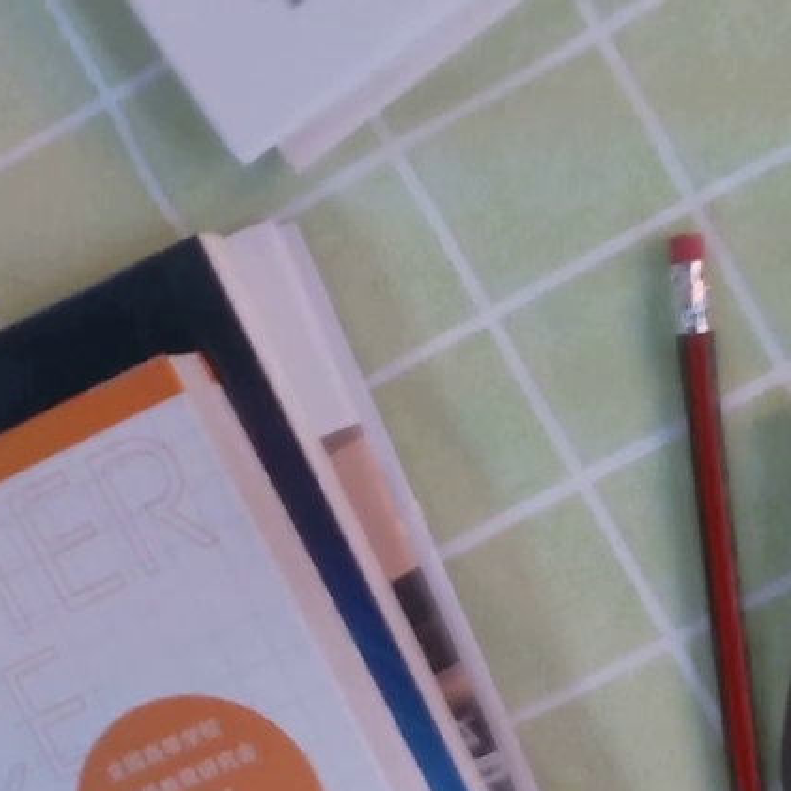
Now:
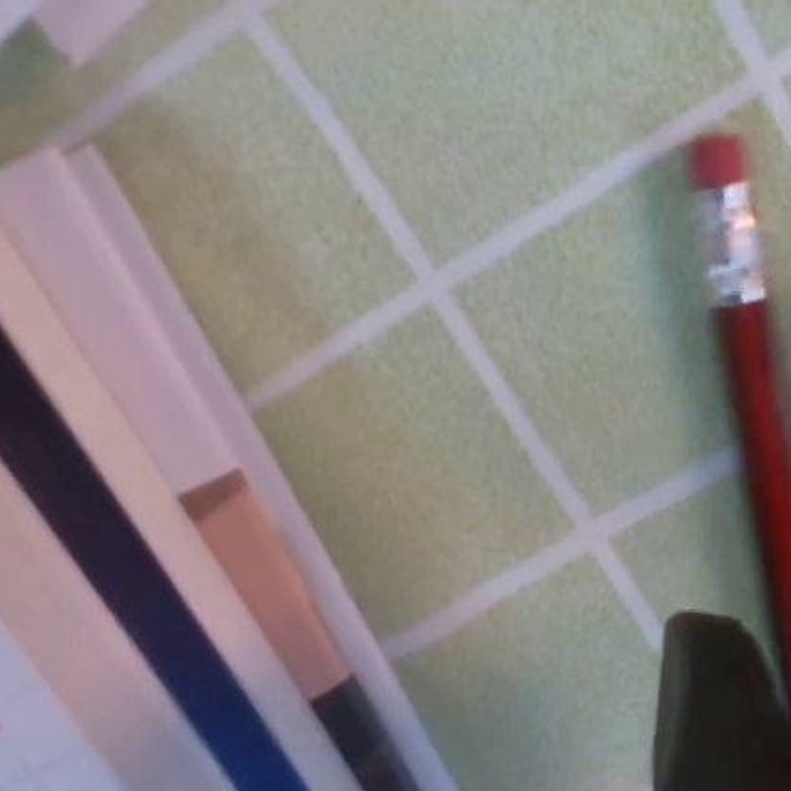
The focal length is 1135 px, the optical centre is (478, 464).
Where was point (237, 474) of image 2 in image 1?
[357, 427]
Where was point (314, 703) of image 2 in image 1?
[393, 584]
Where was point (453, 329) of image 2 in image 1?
[500, 344]
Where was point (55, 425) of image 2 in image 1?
[262, 376]
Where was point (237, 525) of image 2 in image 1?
[354, 460]
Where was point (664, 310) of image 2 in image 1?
[630, 338]
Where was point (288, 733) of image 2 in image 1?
[379, 588]
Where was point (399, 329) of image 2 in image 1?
[466, 342]
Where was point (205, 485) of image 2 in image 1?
[337, 432]
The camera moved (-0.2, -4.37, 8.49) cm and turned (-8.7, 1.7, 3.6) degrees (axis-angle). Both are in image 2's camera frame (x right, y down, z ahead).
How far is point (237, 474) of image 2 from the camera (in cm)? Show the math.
In image 1: (357, 427)
Lens distortion: small
With the camera's turn undone = (357, 427) rotated by (8.7, -1.7, -3.6) degrees = (313, 261)
Disparity in y = 261 − 474 = -213 px
Pixels from centre = 261 − 464 = -203 px
Depth = (focal length × move down − pixels from centre × move ahead) ÷ disparity = (1135 × (-4.37) − (-203) × 8.49) ÷ (-213) = (-4959.95 − (-1723.47)) ÷ (-213) = -3236.48 ÷ (-213) = 15.2 cm
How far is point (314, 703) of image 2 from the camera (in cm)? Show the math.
In image 1: (393, 584)
Lens distortion: small
With the camera's turn undone = (393, 584) rotated by (8.7, -1.7, -3.6) degrees = (362, 418)
Disparity in y = 418 − 703 = -285 px
Pixels from centre = 418 − 464 = -46 px
Depth = (focal length × move down − pixels from centre × move ahead) ÷ disparity = (1135 × (-4.37) − (-46) × 8.49) ÷ (-285) = (-4959.95 − (-390.54)) ÷ (-285) = -4569.41 ÷ (-285) = 16.0 cm
